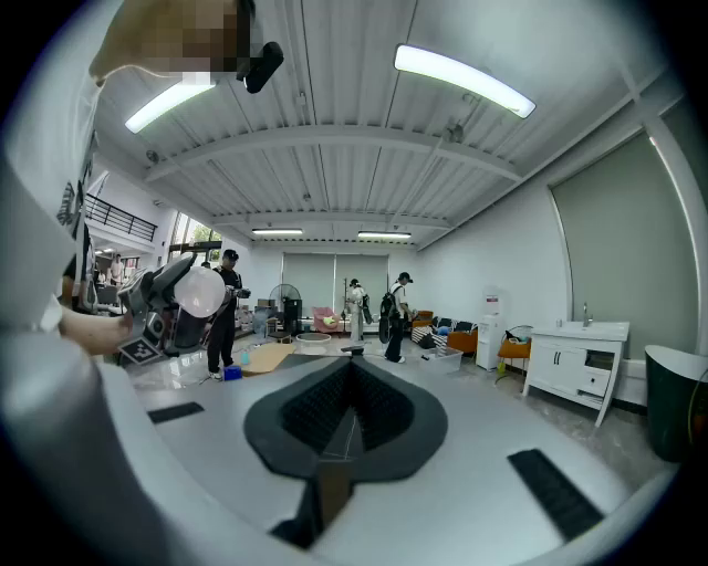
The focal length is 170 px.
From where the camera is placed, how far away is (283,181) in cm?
225.1

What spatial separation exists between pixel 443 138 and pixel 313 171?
5.505 ft

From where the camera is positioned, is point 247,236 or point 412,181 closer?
point 412,181

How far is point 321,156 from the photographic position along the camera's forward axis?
1.812 metres

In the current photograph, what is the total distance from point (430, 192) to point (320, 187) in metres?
1.829

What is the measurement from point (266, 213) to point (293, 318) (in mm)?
2740

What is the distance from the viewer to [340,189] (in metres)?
2.525

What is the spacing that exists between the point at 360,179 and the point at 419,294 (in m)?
3.896

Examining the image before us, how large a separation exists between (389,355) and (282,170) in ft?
10.862

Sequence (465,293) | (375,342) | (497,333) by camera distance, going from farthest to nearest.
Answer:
(375,342)
(465,293)
(497,333)

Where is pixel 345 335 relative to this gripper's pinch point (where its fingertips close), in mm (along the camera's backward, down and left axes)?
(-4341, 1585, 240)

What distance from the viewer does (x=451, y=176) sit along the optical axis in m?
2.015

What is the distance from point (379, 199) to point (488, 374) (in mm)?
3299

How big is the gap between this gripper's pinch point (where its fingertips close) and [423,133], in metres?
2.192

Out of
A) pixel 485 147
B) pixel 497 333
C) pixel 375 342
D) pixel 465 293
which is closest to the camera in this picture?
pixel 485 147

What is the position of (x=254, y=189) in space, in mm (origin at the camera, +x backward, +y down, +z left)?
(-2352, -1452, 1662)

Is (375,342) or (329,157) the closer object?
(329,157)

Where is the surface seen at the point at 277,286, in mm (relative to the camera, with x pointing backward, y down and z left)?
(-4467, 297, 2200)

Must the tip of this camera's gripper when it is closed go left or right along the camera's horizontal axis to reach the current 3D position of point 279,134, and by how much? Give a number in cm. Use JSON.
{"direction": "left", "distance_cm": 77.1}

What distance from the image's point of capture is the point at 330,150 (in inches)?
68.01

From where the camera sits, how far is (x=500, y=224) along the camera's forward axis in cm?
216.5

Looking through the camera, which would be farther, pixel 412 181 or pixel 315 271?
pixel 315 271

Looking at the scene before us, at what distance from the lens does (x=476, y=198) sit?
241.9 centimetres

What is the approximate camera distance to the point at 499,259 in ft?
7.293

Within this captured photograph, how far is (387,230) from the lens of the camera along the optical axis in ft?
13.283

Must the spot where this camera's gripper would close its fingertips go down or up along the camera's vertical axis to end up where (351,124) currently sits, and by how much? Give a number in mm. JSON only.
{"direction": "up", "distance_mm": 1620}

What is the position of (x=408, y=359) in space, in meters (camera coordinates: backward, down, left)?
(-2.747, 1.511, -0.978)
